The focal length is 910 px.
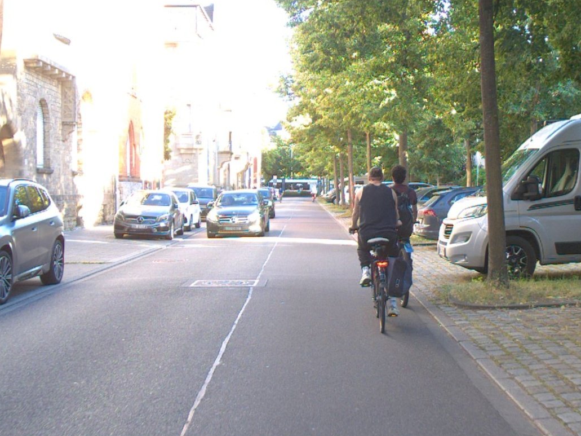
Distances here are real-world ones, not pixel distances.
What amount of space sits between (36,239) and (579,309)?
778 cm

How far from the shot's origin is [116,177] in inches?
1509

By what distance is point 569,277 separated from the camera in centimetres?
1292

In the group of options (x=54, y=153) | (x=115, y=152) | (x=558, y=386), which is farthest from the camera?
(x=115, y=152)

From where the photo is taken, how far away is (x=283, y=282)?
558 inches

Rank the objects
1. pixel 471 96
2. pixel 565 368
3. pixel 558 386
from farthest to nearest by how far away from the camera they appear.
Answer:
pixel 471 96
pixel 565 368
pixel 558 386

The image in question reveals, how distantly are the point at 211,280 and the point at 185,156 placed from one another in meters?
54.4

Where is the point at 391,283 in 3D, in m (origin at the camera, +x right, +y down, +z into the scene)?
(1.07, 0.66, 9.58)

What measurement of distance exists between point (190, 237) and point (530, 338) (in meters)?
21.2

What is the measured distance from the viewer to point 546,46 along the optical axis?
1178 centimetres

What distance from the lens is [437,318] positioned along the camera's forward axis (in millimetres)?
10596

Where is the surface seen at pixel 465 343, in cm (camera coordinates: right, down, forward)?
(173, 119, 898)

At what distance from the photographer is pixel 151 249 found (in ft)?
77.2

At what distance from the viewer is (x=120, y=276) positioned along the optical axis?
52.5 feet

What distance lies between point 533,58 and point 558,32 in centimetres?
78

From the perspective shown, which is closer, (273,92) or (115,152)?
(115,152)

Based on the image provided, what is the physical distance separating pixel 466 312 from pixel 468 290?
1.29 metres

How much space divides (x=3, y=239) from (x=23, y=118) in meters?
14.5

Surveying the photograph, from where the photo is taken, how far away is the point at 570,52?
11901mm

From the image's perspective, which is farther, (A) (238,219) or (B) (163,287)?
(A) (238,219)

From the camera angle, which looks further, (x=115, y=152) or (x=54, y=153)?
(x=115, y=152)

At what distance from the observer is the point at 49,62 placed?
88.1ft

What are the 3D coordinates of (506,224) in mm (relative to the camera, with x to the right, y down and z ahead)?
(3323, 98, 13815)
